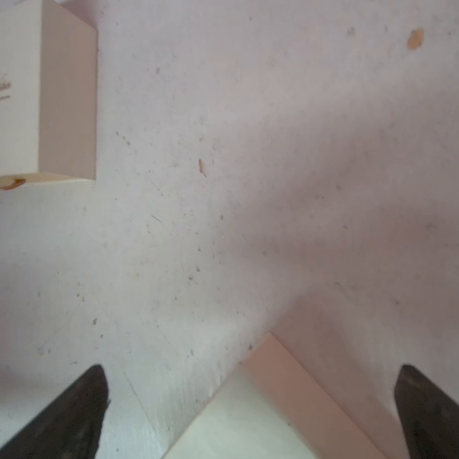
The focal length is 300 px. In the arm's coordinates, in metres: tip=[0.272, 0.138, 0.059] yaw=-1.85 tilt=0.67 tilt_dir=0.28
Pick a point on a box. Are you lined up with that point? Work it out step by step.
Box: pixel (22, 60)
Going straight down, the gripper lands at: (294, 335)
Offset right in the image ≈ -0.147 m
Offset up in the image ≈ 0.134 m
Image right, in the arm's axes = (cos(yaw), sin(yaw)) = (cos(-1.85), sin(-1.85)) = (-0.276, -0.961)
Image up, in the arm's axes = (-sin(yaw), cos(yaw)) = (0.961, -0.276)
Move = offset right × image right + offset up × image up = -0.147 × (-0.276, -0.961) + 0.134 × (0.961, -0.276) = (0.169, 0.104) m
Target = tip + move = (0.272, 0.138) + (0.169, 0.104) = (0.441, 0.242) m
Length of the move = √(0.169² + 0.104²) = 0.198 m
Lined up (within 0.02 m)? 0.198 ≥ 0.02, so no
